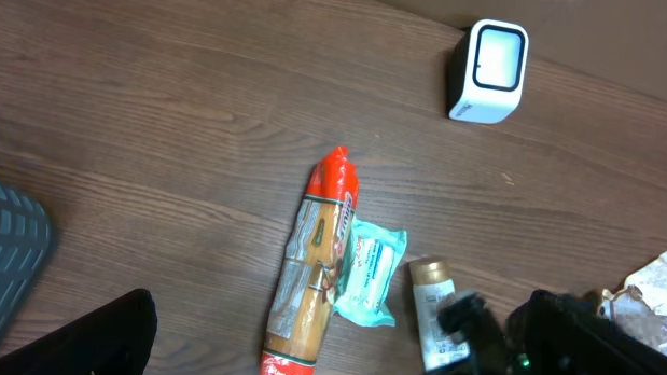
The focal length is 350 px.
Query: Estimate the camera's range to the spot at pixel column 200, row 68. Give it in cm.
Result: 47.6 cm.
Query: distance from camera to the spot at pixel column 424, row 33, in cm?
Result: 55.6 cm.
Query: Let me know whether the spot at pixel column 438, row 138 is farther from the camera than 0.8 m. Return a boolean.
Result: False
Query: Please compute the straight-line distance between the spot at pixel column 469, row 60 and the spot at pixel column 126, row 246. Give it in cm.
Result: 49.8 cm.
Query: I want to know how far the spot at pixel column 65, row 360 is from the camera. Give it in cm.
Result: 6.3 cm.
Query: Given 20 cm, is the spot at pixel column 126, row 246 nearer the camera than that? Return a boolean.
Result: False
